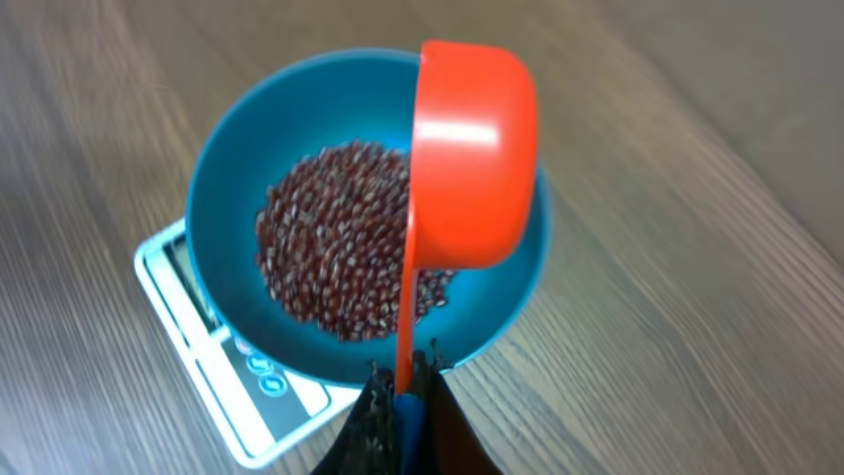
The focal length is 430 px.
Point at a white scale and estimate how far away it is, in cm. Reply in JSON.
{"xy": [268, 404], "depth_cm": 24.4}
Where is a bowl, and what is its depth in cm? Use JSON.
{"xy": [335, 99], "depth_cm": 24.5}
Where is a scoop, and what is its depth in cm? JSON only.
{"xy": [476, 111], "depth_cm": 9.6}
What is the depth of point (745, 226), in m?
0.33
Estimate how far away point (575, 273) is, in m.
0.31
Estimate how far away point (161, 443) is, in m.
0.25
